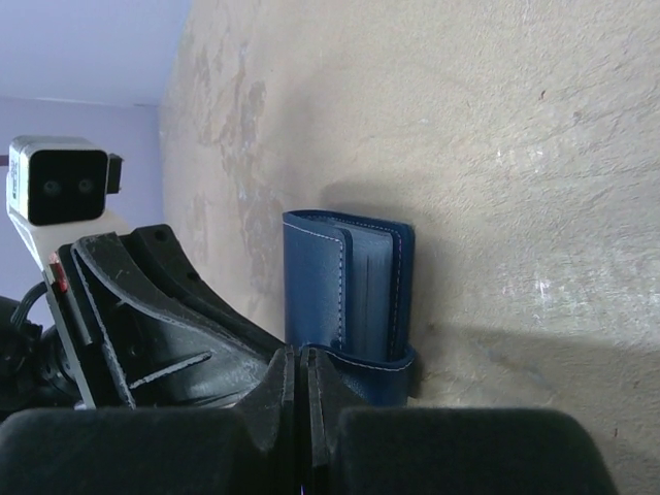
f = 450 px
In this image, the depth of point (487,321) is roughly 13.1 cm.
In this image, the depth of point (133,438) is roughly 3.2 cm.
In this image, the depth of point (286,220) is roughly 19.6 cm.
